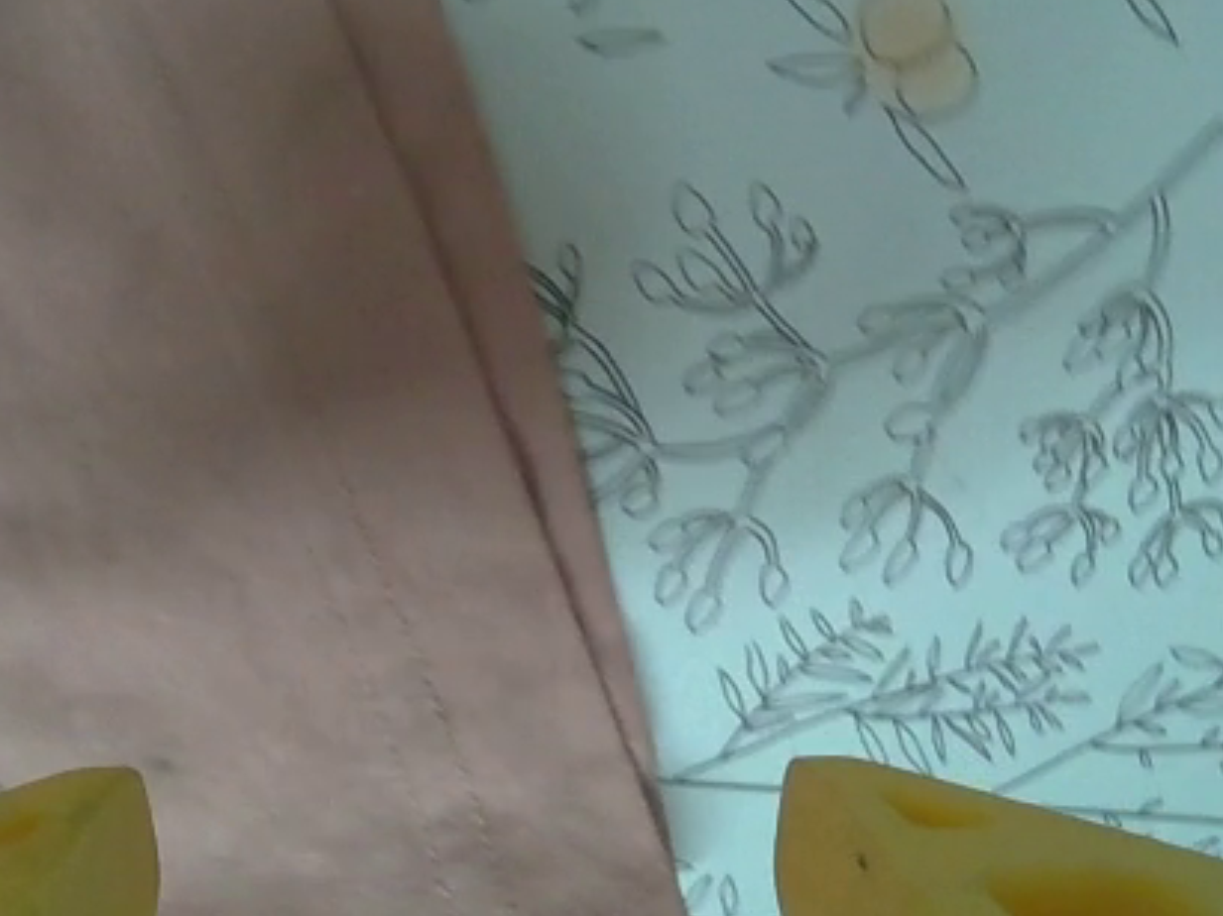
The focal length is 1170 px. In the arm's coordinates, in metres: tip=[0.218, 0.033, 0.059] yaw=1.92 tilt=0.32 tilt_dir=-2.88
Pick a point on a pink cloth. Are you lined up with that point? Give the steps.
Pink cloth: at (22, 376)
Going straight down, the gripper lands at: (448, 618)
Offset right in the image ≈ -0.049 m
Offset up in the image ≈ 0.031 m
Image right, in the arm's axes = (cos(yaw), sin(yaw)) = (cos(1.92), sin(1.92)) = (-0.342, 0.940)
Image up, in the arm's axes = (-sin(yaw), cos(yaw)) = (-0.940, -0.342)
Move = offset right · image right + offset up · image up = -0.049 · (-0.342, 0.940) + 0.031 · (-0.940, -0.342) = (-0.012, -0.057) m
Target = tip + move = (0.218, 0.033) + (-0.012, -0.057) = (0.206, -0.024) m
Distance to move = √((-0.012)² + (-0.057)²) = 0.058 m
Lined up (within 0.02 m)? 0.058 ≥ 0.02, so no
